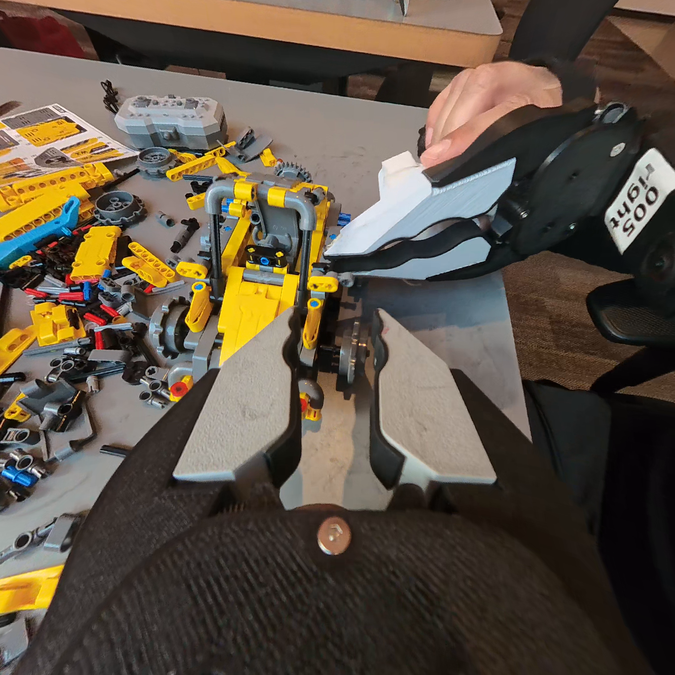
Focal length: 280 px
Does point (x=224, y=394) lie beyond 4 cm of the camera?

yes

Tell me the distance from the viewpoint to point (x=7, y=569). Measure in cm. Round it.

13 cm

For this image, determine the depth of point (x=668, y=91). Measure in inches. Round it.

94 in

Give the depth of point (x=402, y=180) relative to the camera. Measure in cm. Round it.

16 cm

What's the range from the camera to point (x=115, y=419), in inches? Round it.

7 in

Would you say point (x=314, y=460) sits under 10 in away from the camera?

yes

